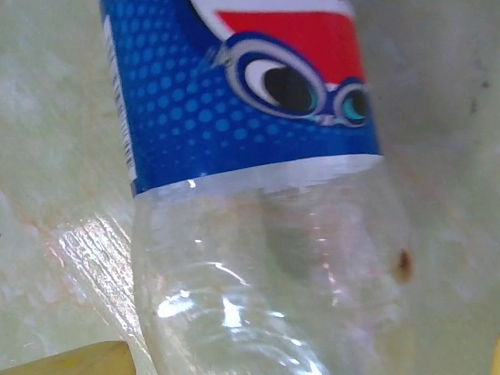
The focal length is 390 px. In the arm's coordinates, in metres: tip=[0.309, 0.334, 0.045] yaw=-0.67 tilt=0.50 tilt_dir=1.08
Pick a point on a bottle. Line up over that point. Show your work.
Bottle: at (272, 252)
Where the gripper would land: (312, 356)
Error right in the image ~ -0.004 m
Error up in the image ~ 0.026 m
Image right, in the arm's axes = (cos(yaw), sin(yaw)) = (cos(-0.67), sin(-0.67)) = (0.784, -0.621)
Image up, in the arm's axes = (-sin(yaw), cos(yaw)) = (0.621, 0.784)
Move = error right * image right + error up * image up = -0.004 * (0.784, -0.621) + 0.026 * (0.621, 0.784) = (0.013, 0.023) m
Goal = tip + move = (0.309, 0.334) + (0.013, 0.023) = (0.322, 0.357) m
Length of the move = sqrt(0.013**2 + 0.023**2) = 0.026 m
Lined up already (within 0.02 m)? 0.026 >= 0.02, so no
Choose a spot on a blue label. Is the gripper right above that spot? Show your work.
Blue label: at (236, 67)
Where the gripper would land: (312, 356)
Error right in the image ~ -0.009 m
Error up in the image ~ 0.058 m
Image right, in the arm's axes = (cos(yaw), sin(yaw)) = (cos(-0.67), sin(-0.67)) = (0.784, -0.621)
Image up, in the arm's axes = (-sin(yaw), cos(yaw)) = (0.621, 0.784)
Move = error right * image right + error up * image up = -0.009 * (0.784, -0.621) + 0.058 * (0.621, 0.784) = (0.029, 0.051) m
Goal = tip + move = (0.309, 0.334) + (0.029, 0.051) = (0.338, 0.385) m
Length of the move = sqrt(0.029**2 + 0.051**2) = 0.059 m
Lined up (within 0.02 m)? 0.059 >= 0.02, so no
